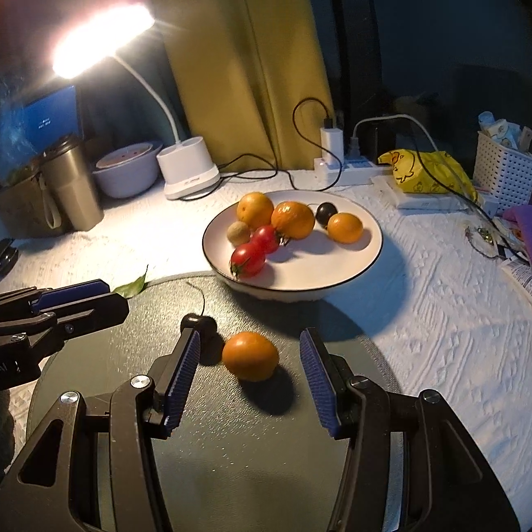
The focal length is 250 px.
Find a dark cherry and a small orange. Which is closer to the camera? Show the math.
Dark cherry: at (204, 325), depth ~ 18.0 cm
Small orange: at (250, 355), depth ~ 14.7 cm
Compare the depths: 14.7 < 18.0
Answer: small orange
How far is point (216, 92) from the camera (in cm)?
34.4
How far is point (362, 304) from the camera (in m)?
0.20
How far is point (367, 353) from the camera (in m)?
0.16
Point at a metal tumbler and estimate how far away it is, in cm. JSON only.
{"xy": [75, 184], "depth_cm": 32.1}
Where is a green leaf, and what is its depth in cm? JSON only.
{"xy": [131, 285], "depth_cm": 25.5}
